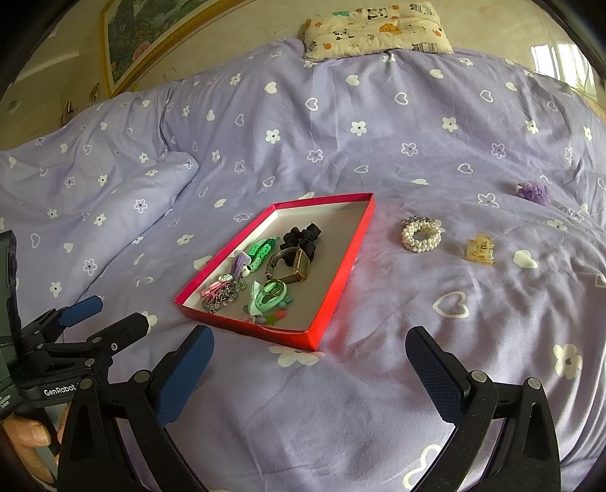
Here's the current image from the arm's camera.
Checking: how far is the spot at pixel (397, 80) from my camera right now?
about 453mm
Checking: how far is the spot at pixel (251, 302) from my camera right now?
about 237mm
Checking: how far is the spot at pixel (296, 129) from my camera right now?
about 569mm
Checking: how far is the spot at pixel (179, 163) from my camera right now?
about 690mm
Checking: how far is the spot at pixel (369, 160) from my camera right now?
about 513mm
Checking: how far is the spot at pixel (424, 343) from my camera right now?
about 86mm
